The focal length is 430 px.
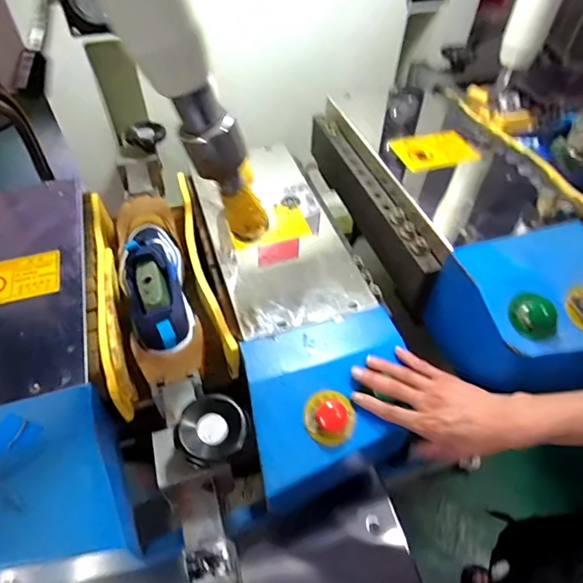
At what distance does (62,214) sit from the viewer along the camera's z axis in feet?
2.32

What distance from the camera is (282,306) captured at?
0.57 metres

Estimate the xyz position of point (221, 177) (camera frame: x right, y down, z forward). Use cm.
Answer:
(-7.3, -11.8, 44.3)

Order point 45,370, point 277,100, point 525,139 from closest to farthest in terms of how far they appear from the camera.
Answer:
point 45,370, point 525,139, point 277,100

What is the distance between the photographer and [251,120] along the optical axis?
1.19 meters

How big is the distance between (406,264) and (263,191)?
24.99 inches

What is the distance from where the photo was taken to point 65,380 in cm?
49.1

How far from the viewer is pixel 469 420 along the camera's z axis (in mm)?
449

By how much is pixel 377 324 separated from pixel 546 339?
0.615 ft

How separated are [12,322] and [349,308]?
43.3 centimetres

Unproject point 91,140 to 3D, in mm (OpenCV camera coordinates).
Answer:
(-416, -315, 891)

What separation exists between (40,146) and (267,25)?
552 mm

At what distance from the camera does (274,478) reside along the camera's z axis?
45.5 centimetres

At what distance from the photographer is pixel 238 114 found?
3.781 ft

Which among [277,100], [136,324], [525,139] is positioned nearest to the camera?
[136,324]

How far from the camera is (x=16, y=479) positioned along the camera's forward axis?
1.427ft

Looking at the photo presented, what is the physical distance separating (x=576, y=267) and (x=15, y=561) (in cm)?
66.7

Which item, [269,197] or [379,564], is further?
[269,197]

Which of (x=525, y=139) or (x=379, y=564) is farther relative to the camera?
(x=525, y=139)

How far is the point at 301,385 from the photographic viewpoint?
0.50m

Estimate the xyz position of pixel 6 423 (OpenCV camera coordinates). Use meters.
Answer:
(-0.304, 0.141, 0.456)

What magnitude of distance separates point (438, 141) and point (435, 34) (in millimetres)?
472

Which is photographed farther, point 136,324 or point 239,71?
point 239,71
